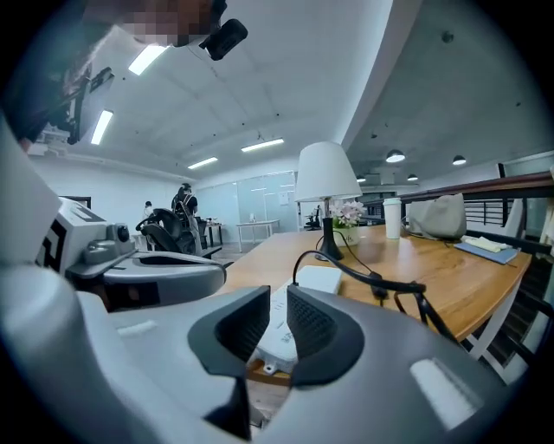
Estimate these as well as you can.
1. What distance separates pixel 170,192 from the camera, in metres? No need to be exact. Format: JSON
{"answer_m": 4.2}
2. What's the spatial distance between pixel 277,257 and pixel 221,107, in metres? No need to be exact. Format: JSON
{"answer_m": 3.8}
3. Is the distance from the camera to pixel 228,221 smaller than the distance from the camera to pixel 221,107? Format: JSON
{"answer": false}
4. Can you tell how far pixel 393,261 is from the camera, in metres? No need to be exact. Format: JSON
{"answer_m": 0.3}
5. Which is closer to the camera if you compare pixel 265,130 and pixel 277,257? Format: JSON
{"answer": "pixel 277,257"}
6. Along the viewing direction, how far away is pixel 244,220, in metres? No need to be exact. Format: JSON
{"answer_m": 4.7}
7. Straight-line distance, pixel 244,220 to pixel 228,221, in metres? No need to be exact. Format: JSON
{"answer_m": 0.6}
